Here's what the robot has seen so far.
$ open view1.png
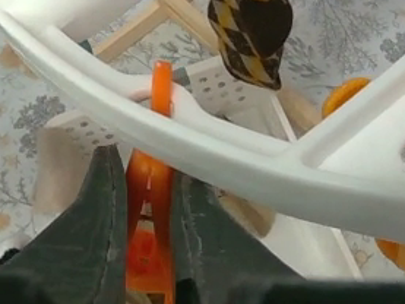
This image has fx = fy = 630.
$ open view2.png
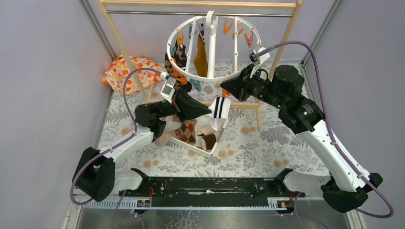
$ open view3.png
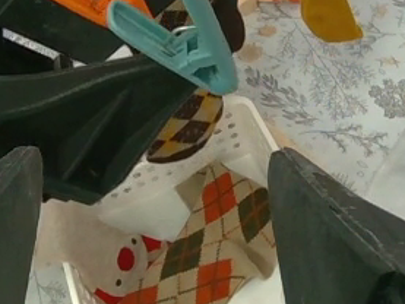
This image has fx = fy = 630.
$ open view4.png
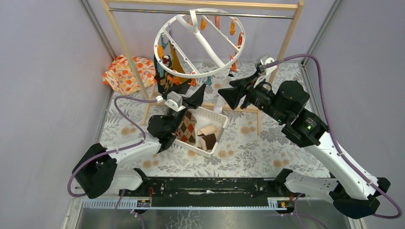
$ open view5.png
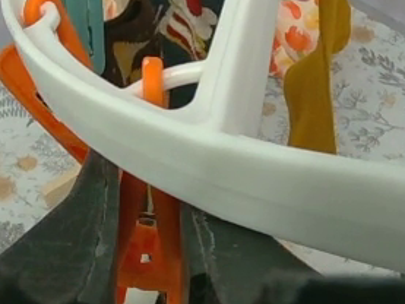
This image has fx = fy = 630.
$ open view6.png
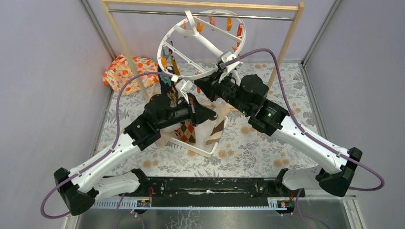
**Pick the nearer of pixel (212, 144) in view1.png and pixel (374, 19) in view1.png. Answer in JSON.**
{"result": "pixel (212, 144) in view1.png"}

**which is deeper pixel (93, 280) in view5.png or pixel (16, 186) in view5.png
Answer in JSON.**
{"result": "pixel (16, 186) in view5.png"}

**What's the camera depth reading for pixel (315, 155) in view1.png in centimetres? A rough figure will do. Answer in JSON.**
{"result_cm": 11}

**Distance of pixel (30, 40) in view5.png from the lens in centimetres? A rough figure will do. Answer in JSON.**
{"result_cm": 15}

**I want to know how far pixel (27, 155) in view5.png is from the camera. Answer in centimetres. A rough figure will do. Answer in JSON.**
{"result_cm": 68}

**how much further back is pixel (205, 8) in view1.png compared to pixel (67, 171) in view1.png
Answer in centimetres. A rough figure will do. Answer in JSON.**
{"result_cm": 14}

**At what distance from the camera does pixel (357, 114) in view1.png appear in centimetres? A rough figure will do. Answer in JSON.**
{"result_cm": 11}

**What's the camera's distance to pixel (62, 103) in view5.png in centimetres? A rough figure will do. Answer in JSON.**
{"result_cm": 14}

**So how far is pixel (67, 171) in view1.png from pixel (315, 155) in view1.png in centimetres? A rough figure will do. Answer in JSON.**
{"result_cm": 48}

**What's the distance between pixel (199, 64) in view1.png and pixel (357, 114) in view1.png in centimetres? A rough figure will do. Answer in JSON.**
{"result_cm": 52}

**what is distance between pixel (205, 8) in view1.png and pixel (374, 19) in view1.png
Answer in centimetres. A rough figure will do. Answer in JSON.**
{"result_cm": 18}

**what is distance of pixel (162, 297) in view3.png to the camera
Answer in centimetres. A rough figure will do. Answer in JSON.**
{"result_cm": 57}

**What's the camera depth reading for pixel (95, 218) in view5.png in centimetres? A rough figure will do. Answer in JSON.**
{"result_cm": 10}

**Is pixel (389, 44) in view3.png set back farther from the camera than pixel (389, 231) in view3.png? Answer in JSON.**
{"result": true}

